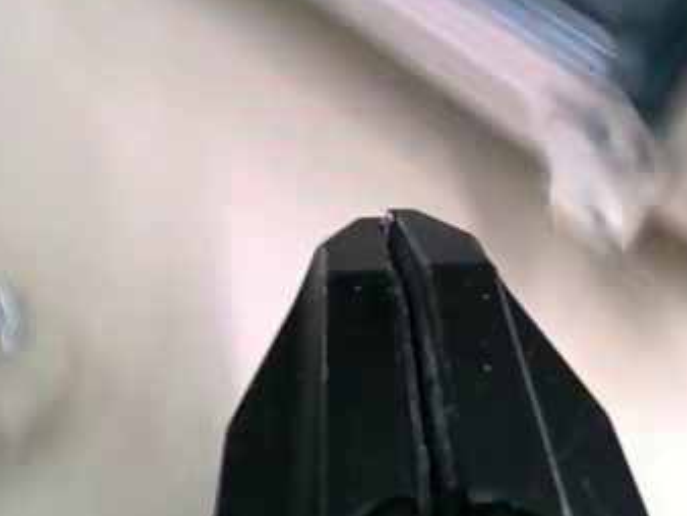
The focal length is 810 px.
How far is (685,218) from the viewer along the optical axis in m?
0.19

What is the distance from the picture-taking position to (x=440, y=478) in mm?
61

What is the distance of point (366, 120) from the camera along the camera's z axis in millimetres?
229

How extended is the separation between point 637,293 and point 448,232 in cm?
13.9

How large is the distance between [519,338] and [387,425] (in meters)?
0.01

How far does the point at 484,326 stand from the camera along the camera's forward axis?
0.07 meters

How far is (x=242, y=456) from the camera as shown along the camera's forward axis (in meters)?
0.06

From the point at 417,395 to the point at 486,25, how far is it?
0.16 meters

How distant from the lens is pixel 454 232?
0.278ft

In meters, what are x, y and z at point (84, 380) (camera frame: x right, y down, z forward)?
(-0.055, 0.026, 0.175)

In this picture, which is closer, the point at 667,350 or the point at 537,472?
the point at 537,472

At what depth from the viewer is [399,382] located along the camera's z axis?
0.217ft

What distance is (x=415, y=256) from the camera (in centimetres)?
7.8

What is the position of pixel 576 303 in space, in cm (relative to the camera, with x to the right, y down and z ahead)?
(5.9, 1.1, 20.3)

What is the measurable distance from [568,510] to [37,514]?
131 millimetres

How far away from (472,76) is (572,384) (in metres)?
0.14

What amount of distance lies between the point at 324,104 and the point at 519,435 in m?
0.18

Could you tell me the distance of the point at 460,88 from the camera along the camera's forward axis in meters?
0.19

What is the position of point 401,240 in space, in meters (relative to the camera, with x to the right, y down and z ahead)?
(0.006, -0.002, 0.083)
